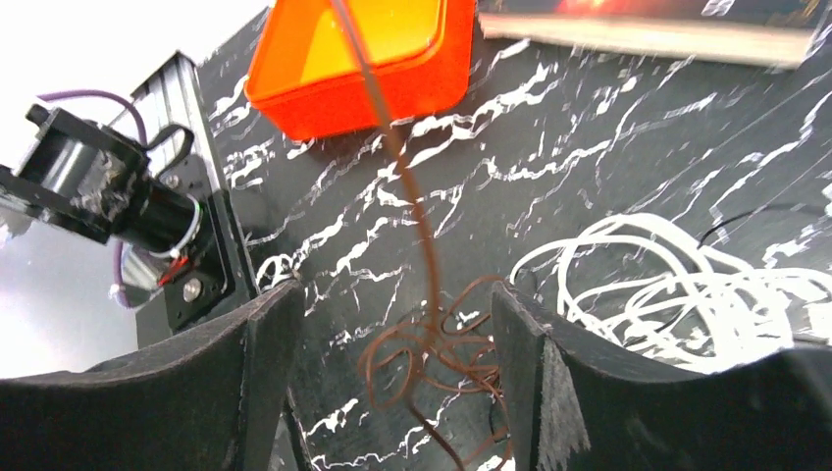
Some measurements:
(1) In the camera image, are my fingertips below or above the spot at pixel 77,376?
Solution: Above
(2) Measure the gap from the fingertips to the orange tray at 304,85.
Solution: About 0.240 m
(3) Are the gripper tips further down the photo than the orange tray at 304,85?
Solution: Yes
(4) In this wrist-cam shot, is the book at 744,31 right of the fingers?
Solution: Yes
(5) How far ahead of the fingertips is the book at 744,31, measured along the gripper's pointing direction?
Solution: About 0.155 m
